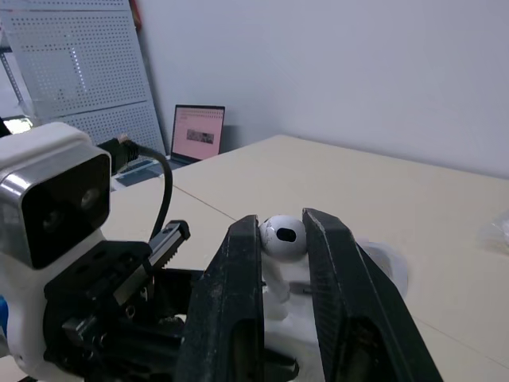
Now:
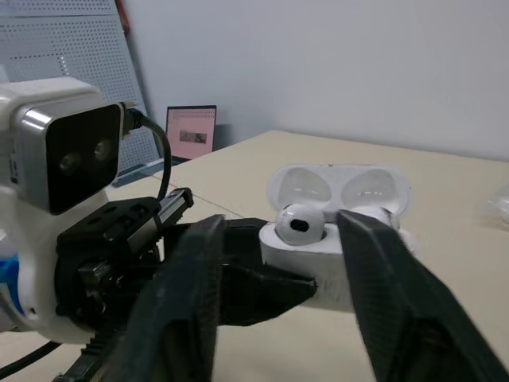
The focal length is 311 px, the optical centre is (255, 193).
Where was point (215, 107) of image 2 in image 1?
[223, 108]
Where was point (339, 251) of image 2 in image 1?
moved
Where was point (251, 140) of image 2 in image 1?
[258, 144]
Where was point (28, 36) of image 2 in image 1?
[41, 29]
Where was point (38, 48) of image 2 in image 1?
[50, 42]
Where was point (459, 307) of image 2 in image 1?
on the gripper
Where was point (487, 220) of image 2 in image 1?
[489, 245]
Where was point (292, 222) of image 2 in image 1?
moved
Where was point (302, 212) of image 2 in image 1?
moved
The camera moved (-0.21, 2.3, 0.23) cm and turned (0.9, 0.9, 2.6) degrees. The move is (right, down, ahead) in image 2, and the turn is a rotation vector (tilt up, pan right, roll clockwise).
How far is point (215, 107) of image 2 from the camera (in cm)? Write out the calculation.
In image 1: (223, 108)
Lens distortion: small
Corrected for the turn = (223, 108) rotated by (-0.9, -0.9, -2.6) degrees = (214, 115)
Parallax in y = 115 - 107 = 8 px, too small to triangulate
Estimated depth: about 94.9 cm
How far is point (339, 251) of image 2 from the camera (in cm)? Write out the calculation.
In image 1: it moved, so can't triangulate
Estimated depth: about 10.9 cm
